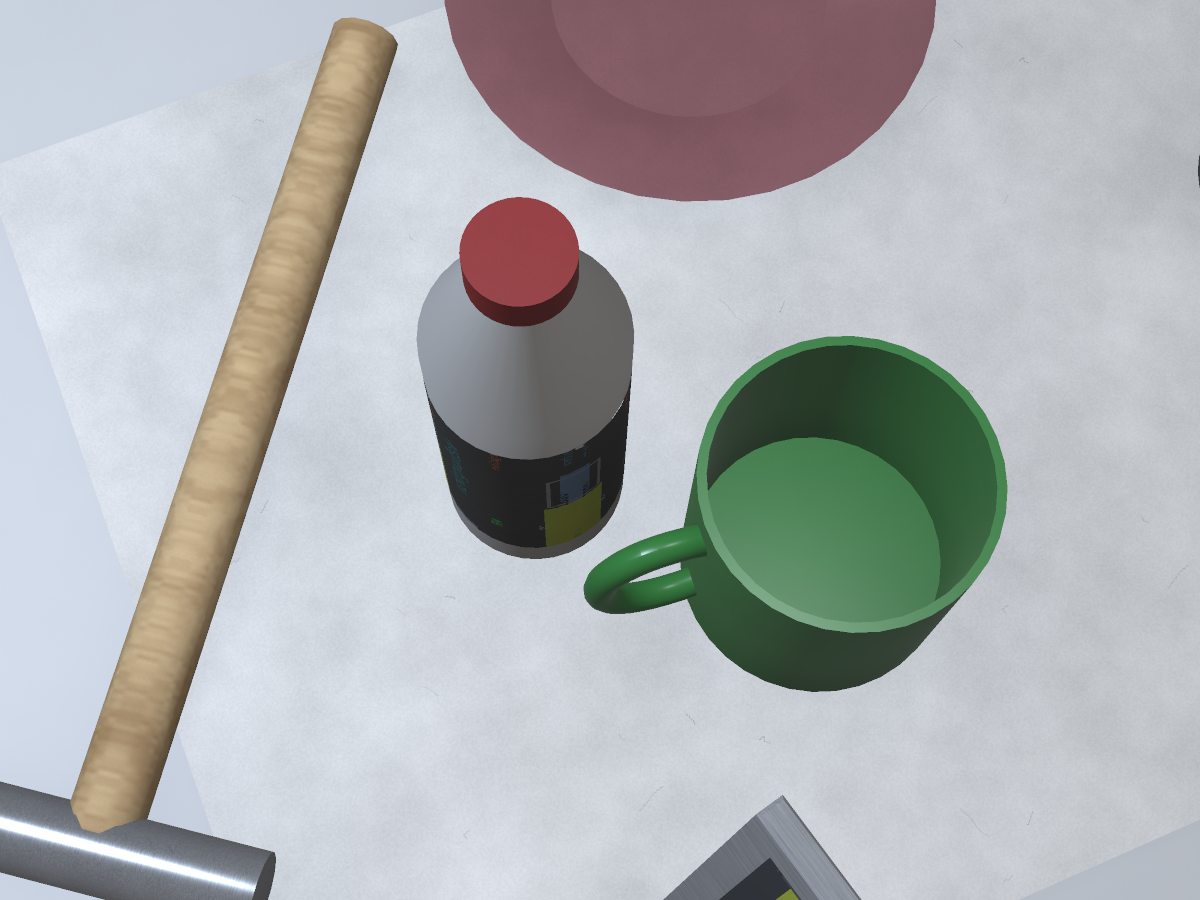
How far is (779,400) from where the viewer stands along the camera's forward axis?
57.7cm

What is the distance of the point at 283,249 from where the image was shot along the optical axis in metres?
0.619

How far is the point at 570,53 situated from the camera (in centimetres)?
66.9

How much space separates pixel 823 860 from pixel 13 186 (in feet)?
1.370

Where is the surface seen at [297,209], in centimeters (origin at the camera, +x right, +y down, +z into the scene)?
(-10.6, -8.4, 62.4)

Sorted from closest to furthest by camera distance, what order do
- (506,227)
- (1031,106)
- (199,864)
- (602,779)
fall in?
1. (506,227)
2. (199,864)
3. (602,779)
4. (1031,106)

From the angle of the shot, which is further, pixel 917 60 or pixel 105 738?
pixel 917 60

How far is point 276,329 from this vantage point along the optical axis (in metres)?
0.611

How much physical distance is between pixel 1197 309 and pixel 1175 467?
0.062 m

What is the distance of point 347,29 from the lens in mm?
648

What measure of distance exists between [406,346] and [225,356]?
0.212 ft

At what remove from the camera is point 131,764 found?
0.564 meters

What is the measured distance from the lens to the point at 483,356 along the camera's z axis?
0.471 metres

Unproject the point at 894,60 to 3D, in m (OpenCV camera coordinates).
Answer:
(0.109, -0.144, 0.660)

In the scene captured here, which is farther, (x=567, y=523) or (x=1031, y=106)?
(x=1031, y=106)

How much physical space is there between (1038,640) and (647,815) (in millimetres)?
145

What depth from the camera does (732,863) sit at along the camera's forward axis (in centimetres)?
41.4
